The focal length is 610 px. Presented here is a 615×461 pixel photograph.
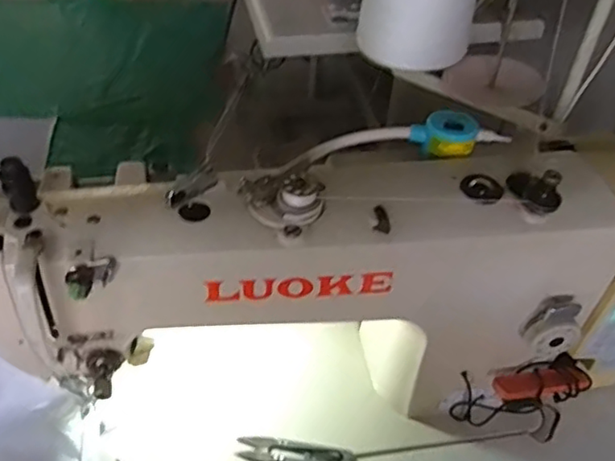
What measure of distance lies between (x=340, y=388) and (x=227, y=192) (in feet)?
0.818

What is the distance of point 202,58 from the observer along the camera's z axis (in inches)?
103.28

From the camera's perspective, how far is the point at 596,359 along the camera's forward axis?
1.686ft

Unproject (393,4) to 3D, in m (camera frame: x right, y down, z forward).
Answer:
(0.109, -0.285, 0.810)

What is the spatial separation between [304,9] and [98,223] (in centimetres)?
92.9

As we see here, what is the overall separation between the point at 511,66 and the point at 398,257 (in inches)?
21.07

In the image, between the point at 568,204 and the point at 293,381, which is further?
the point at 293,381

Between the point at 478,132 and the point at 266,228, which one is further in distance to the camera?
the point at 478,132

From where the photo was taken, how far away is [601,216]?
1.419ft

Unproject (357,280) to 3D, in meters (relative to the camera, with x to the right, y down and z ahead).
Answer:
(0.033, 0.035, 0.412)

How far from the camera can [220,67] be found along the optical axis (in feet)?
8.610

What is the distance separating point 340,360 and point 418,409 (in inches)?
3.52

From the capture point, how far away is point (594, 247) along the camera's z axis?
43.7 centimetres

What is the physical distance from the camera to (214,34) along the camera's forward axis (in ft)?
8.539

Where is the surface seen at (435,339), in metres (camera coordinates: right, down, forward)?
(0.102, 0.088, 0.483)

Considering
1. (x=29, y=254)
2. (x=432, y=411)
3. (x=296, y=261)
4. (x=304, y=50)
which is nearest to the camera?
(x=29, y=254)

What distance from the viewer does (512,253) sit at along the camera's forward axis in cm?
43.1

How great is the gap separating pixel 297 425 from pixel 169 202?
0.251 meters

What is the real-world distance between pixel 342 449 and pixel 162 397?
17.3 centimetres

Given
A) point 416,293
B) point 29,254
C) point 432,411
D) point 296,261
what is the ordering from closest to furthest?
1. point 29,254
2. point 296,261
3. point 416,293
4. point 432,411

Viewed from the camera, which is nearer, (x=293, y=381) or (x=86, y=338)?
(x=86, y=338)

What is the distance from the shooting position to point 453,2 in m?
0.790

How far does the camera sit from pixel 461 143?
1.592ft
